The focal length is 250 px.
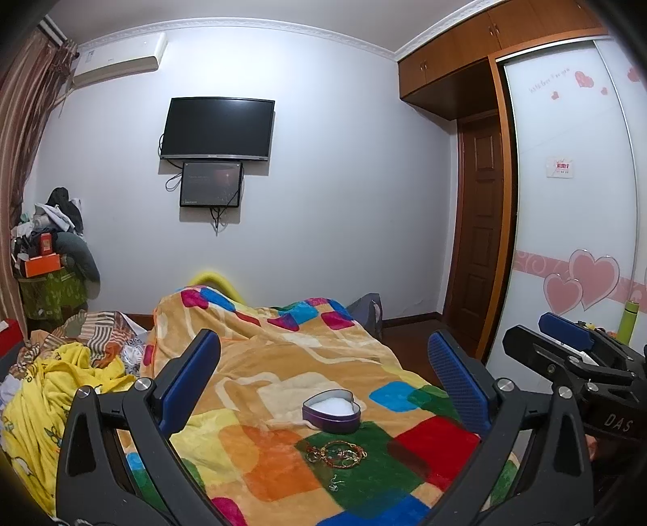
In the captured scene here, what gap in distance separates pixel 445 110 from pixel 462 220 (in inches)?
40.61

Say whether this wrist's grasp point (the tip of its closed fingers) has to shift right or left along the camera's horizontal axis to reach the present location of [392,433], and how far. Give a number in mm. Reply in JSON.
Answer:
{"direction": "right", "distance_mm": 112}

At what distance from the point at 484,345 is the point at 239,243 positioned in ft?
5.259

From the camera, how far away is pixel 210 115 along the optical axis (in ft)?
4.134

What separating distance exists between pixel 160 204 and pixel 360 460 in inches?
65.20

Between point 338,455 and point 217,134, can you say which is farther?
point 217,134

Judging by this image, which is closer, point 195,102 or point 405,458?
point 405,458

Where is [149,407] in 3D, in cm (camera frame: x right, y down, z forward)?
(-5.8, 4.9, 5.7)

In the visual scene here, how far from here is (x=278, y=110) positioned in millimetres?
1467

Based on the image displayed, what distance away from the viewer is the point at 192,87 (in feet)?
4.004

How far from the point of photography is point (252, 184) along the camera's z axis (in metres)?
1.512

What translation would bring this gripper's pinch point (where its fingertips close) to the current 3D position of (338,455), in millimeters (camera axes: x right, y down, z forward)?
(21, 253, 154)

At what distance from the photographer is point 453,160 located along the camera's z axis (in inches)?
79.28

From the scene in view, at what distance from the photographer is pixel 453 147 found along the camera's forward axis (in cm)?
198.8

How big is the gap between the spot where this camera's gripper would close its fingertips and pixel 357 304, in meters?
1.675

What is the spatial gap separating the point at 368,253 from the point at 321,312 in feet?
3.318

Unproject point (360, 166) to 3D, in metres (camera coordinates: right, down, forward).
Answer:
(0.271, -0.697, 1.745)

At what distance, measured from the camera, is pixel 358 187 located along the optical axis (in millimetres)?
1765

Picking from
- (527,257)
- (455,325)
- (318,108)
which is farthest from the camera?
(455,325)

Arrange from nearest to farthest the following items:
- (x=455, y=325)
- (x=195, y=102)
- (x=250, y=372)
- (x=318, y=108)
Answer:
1. (x=250, y=372)
2. (x=195, y=102)
3. (x=318, y=108)
4. (x=455, y=325)

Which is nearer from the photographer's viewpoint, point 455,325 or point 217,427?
point 217,427

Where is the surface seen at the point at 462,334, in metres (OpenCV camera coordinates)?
(1.247, 0.662, 1.925)

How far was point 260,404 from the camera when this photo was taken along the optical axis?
394 millimetres

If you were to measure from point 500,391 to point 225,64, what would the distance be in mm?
2025

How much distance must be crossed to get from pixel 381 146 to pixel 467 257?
1.201 m

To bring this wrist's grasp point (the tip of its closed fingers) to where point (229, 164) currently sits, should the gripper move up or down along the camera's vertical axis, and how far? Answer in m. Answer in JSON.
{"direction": "up", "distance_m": 0.624}

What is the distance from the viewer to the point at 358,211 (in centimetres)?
180.2
